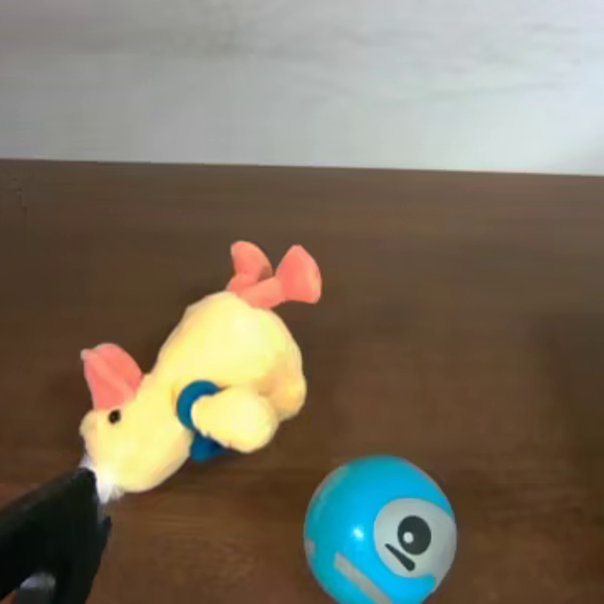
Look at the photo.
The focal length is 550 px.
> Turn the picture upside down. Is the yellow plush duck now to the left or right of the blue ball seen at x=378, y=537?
right
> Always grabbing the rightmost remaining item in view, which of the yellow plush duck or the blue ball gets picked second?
the yellow plush duck
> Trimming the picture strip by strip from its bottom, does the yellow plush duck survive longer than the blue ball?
yes
